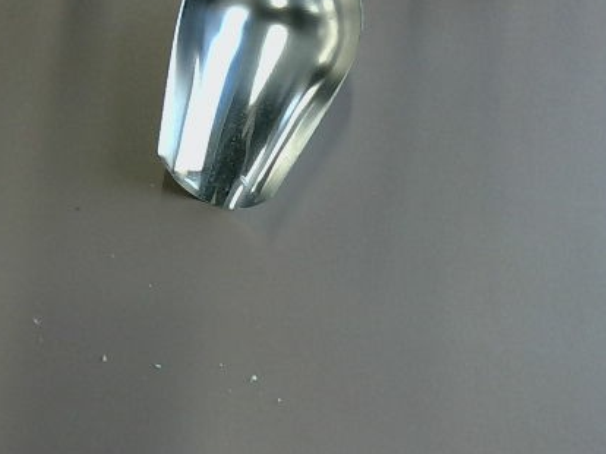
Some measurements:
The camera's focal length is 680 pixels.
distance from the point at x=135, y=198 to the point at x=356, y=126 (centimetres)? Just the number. 13.1
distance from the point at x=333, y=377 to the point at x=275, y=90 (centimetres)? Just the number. 15.9
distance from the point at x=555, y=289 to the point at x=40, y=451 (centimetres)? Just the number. 29.1
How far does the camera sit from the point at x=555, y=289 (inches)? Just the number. 14.9
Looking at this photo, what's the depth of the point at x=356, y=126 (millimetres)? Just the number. 387
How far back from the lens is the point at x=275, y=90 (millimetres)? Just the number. 368
